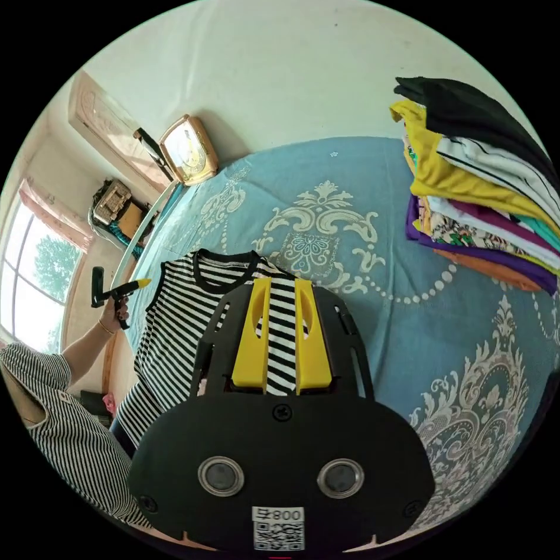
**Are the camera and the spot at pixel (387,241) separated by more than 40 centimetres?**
no

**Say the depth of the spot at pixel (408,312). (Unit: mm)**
I'd estimate 209 millimetres.

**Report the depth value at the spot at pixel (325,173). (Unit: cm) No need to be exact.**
Close to 41 centimetres.

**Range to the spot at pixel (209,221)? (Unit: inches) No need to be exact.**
About 23 inches.

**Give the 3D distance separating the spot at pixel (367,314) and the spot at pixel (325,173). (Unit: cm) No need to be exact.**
Looks like 40 centimetres.

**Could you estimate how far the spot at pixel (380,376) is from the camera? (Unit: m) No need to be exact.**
0.19 metres.

